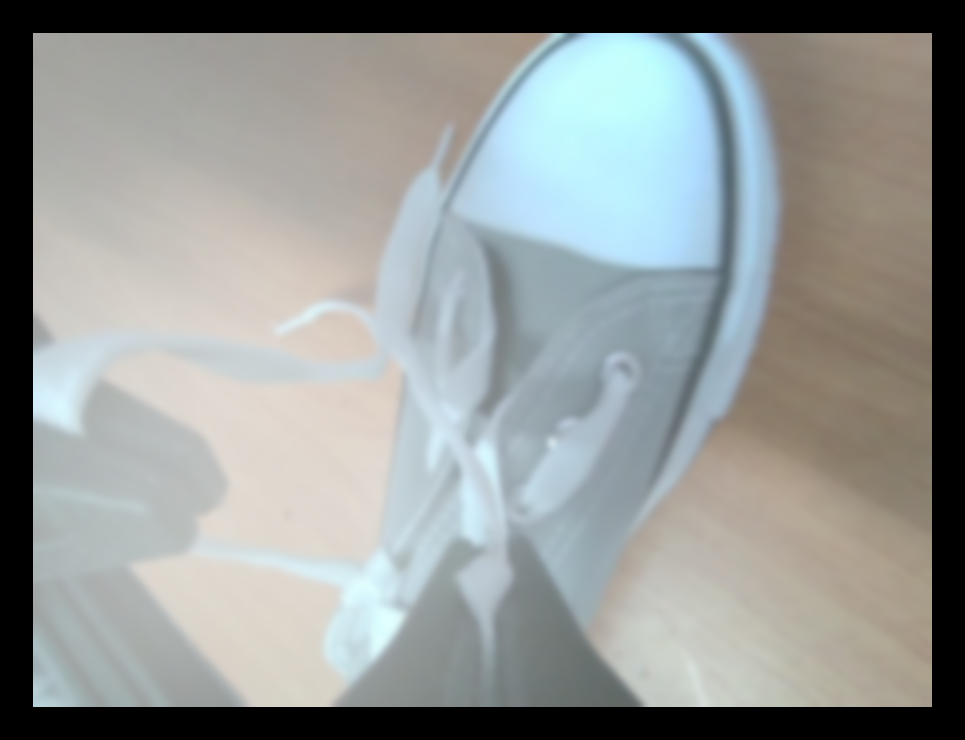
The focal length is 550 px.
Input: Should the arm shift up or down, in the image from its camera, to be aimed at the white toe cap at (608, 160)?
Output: up
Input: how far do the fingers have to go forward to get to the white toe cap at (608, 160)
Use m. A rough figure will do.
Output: about 0.05m
